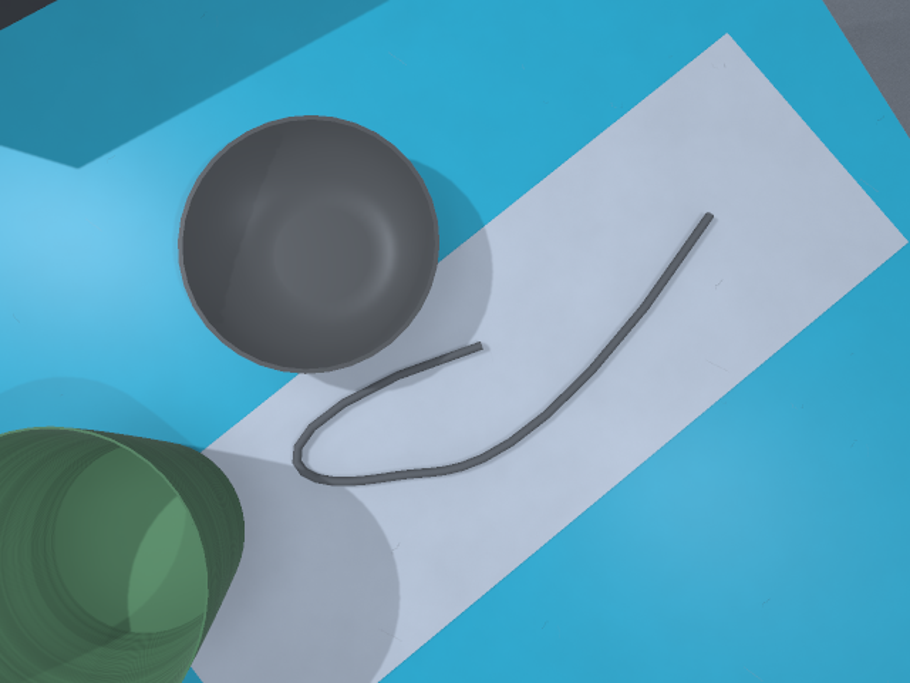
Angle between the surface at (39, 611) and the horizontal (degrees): 77
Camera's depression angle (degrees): 87
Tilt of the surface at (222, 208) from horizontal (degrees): 46
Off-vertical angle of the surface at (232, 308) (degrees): 45
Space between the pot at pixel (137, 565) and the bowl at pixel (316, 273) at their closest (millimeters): 69
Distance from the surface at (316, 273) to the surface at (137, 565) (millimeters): 234
